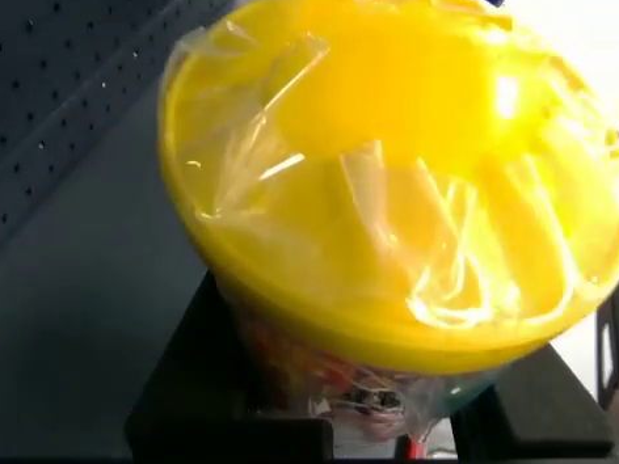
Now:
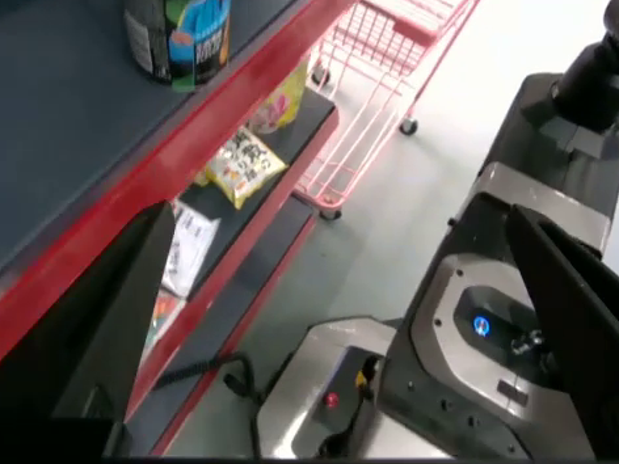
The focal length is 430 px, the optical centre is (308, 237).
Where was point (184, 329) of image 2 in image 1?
out of view
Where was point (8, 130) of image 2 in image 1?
out of view
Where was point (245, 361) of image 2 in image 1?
out of view
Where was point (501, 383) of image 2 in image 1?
out of view
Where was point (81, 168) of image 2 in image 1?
out of view
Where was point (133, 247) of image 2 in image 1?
on the gripper
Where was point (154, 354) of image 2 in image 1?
out of view
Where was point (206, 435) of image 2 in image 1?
out of view
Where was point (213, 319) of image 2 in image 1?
out of view
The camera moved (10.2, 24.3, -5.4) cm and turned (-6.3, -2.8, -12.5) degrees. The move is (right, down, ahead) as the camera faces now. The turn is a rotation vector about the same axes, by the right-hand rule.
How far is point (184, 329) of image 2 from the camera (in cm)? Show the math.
Same point in image 1: out of view, so can't triangulate
Estimated depth ≈ 65.9 cm
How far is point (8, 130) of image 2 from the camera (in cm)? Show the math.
Same point in image 1: out of view, so can't triangulate
Estimated depth ≈ 25.9 cm
